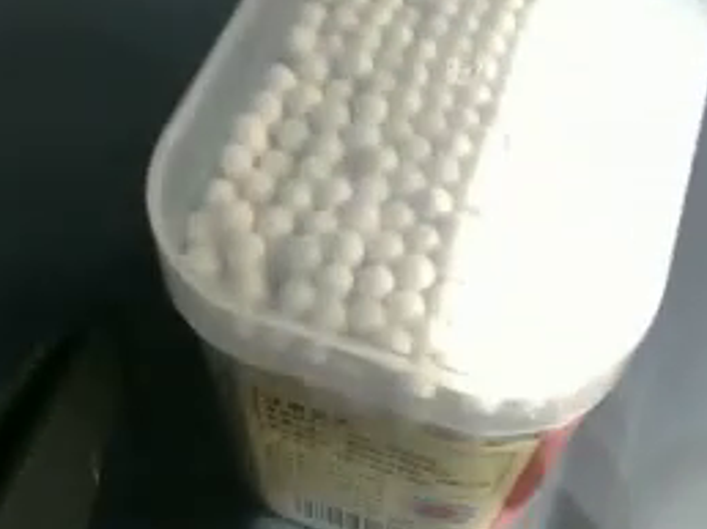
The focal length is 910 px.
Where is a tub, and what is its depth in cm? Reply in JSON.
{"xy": [442, 160], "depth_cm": 11.4}
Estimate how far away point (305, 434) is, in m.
0.123
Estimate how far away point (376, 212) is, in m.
0.110
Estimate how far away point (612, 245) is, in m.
0.114
